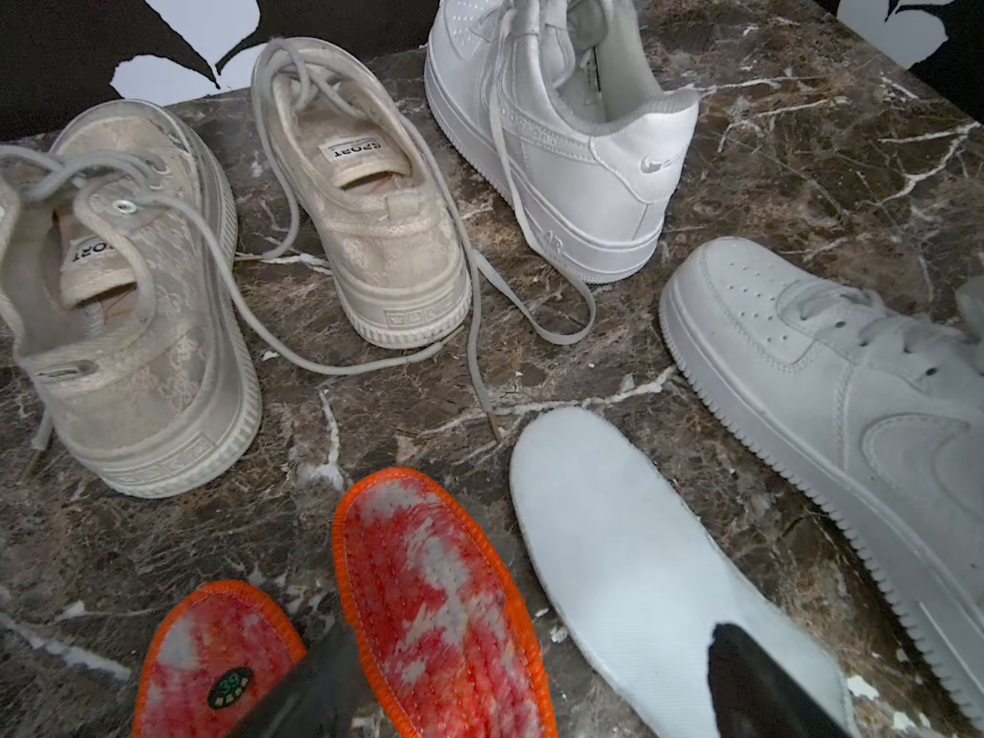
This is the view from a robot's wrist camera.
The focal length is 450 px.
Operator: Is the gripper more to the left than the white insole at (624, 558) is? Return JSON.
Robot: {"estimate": true}
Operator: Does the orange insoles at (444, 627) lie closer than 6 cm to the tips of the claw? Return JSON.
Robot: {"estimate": false}
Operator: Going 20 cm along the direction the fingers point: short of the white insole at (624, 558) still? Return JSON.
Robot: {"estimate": false}
